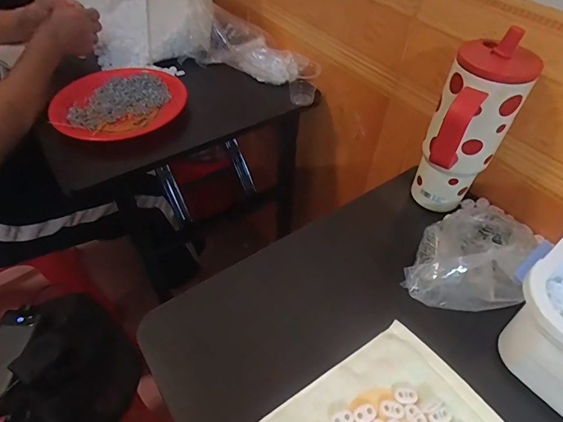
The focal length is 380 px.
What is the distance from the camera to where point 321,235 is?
530 millimetres

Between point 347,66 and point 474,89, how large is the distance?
0.31m

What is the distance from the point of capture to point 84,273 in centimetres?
105.0

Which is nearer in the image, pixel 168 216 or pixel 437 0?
pixel 437 0

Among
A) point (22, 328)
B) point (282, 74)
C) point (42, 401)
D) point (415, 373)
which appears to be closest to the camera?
point (415, 373)

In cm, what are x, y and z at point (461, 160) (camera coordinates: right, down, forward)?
(22.4, -6.3, 47.0)

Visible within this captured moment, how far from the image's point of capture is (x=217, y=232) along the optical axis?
905 mm

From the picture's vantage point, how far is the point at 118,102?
74.0 centimetres

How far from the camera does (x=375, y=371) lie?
382 mm

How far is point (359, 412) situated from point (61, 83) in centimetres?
76.4

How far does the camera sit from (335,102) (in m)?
0.75

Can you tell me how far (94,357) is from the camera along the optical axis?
2.077 feet

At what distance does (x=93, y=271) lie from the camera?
1.05 m

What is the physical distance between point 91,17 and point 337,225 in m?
0.68

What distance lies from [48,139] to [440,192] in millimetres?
659

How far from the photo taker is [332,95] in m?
0.74

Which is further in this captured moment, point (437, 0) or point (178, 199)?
point (178, 199)

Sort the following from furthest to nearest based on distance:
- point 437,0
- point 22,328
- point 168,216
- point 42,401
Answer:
point 168,216 → point 22,328 → point 42,401 → point 437,0

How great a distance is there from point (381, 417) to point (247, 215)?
623 mm

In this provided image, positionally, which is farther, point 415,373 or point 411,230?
point 411,230

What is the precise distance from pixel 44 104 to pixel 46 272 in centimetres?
46.5

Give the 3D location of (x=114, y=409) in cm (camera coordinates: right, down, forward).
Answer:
(-27.0, 32.1, 60.9)

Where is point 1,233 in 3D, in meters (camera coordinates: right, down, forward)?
(-0.572, 0.046, 0.768)
